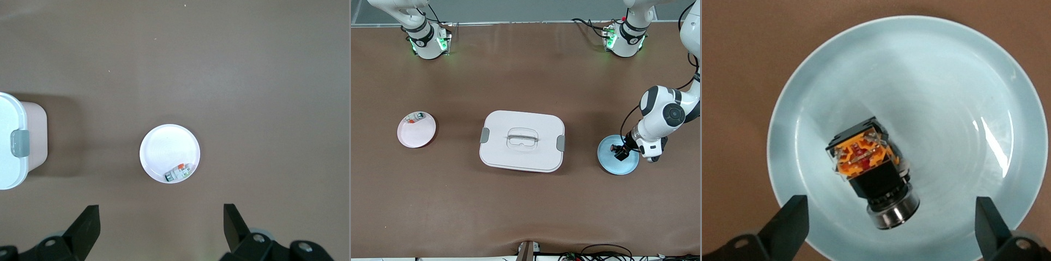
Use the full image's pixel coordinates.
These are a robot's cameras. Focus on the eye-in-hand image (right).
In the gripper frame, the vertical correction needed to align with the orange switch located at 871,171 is 1.9 centimeters up.
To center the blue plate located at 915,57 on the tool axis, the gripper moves 1.4 centimeters right and 9.1 centimeters up.
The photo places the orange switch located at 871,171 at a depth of 17.7 centimeters.
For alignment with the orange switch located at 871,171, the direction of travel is left.
